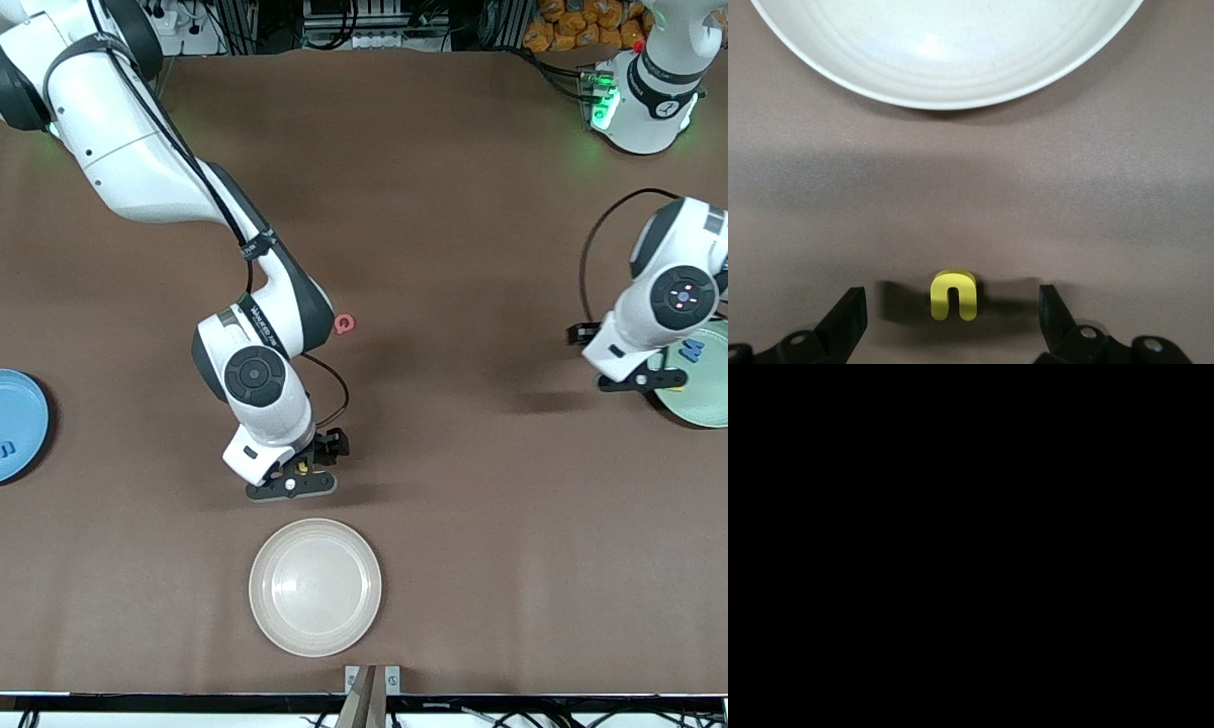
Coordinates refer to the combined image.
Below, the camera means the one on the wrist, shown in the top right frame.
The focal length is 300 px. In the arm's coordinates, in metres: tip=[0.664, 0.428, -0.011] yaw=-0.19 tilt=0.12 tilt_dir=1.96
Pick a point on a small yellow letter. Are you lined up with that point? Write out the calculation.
Small yellow letter: pixel (954, 280)
Spot straight below the gripper: (953, 289)
Gap right in the image ~ 0.002 m
Gap up in the image ~ 0.010 m
Image right, in the arm's axes = (cos(yaw), sin(yaw)) = (cos(-0.19), sin(-0.19)) = (0.982, -0.189)
Image up, in the arm's axes = (-sin(yaw), cos(yaw)) = (0.189, 0.982)
Move = gap right * image right + gap up * image up = 0.002 * (0.982, -0.189) + 0.010 * (0.189, 0.982) = (0.004, 0.009) m
Goal = tip + move = (0.664, 0.428) + (0.004, 0.009) = (0.668, 0.437) m
Distance to move = sqrt(0.004**2 + 0.009**2) = 0.010 m
Lined up (within 0.02 m)? 0.010 < 0.02, so yes
